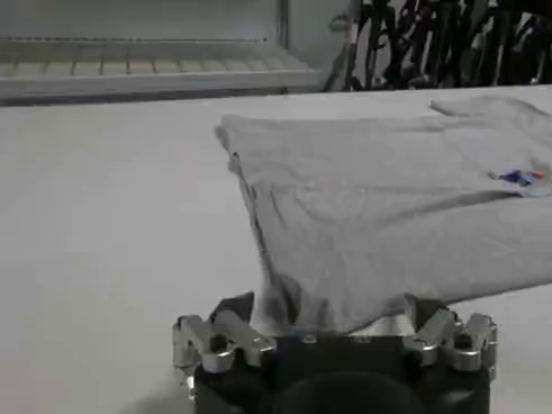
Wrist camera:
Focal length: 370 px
[request] What depth would a depth sensor at the camera report for point (93,80)?
[reply] 0.830 m
[request] Has point (229,216) got more than 0.8 m of space between it and the camera?
[reply] no
[request] How far off is point (296,45) from point (93,80)?
[reply] 0.693 m
[request] Measure the straight-line distance from point (229,216) to point (134,113).
[reply] 0.268 m
[request] distance camera point (112,113)
[reply] 0.489 m
